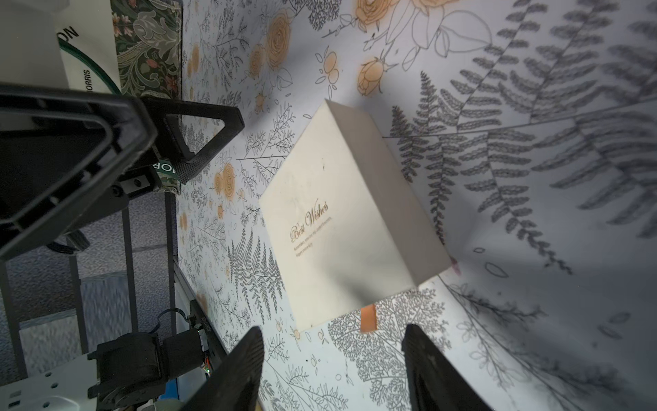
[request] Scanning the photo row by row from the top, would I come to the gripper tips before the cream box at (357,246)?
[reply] No.
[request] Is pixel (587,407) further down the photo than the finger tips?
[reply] Yes.
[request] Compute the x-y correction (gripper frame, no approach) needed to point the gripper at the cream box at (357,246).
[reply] Relative to where the gripper currently aims, the cream box at (357,246) lies 11 millimetres to the right and 28 millimetres up.
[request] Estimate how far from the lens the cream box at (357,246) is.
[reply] Along the camera's viewing axis, the cream box at (357,246) is 103 millimetres out.
